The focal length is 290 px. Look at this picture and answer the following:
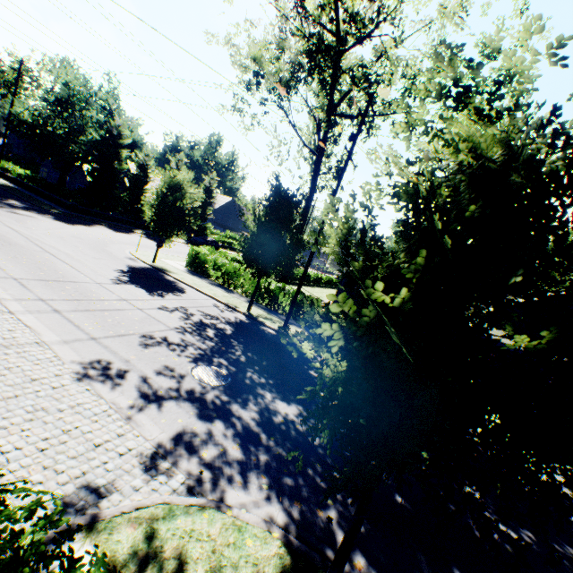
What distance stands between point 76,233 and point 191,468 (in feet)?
68.1

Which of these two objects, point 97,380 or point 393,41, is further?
point 393,41

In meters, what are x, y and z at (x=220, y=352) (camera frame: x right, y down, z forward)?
(-2.24, 2.24, 9.75)

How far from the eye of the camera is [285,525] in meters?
4.54

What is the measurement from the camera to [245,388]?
808cm

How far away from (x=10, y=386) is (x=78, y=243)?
14694 mm

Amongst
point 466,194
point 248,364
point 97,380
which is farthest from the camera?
point 248,364

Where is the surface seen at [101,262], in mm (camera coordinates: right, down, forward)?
(-9725, -1248, 15070)

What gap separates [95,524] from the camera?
3.55 m

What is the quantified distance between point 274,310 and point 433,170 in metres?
16.3

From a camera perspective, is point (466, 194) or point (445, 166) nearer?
point (466, 194)

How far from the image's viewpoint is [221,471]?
16.6 ft

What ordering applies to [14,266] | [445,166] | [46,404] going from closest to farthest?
[445,166]
[46,404]
[14,266]

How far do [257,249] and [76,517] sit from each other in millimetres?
12294

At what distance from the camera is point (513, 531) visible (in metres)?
6.32

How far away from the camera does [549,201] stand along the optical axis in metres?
2.64

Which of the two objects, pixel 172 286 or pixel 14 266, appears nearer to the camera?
pixel 14 266

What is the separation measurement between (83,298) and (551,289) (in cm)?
6296

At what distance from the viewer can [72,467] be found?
4160 millimetres

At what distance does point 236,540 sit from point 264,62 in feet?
88.2

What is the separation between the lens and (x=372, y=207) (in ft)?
10.9

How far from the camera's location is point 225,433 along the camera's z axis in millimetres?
6020

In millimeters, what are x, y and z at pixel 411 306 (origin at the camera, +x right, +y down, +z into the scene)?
(1086, 175, 2492)
